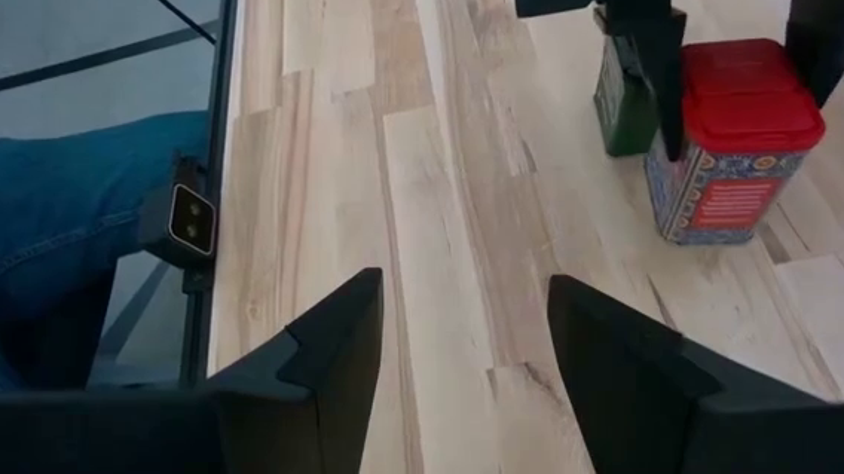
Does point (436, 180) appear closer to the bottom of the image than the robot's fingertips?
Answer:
No
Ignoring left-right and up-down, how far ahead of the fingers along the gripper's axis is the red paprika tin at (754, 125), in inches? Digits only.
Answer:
3.8
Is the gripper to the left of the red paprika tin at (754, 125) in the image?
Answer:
Yes
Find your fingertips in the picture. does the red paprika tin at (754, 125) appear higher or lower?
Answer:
Higher
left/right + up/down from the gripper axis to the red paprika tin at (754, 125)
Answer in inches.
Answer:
4.8 right / 0.8 up
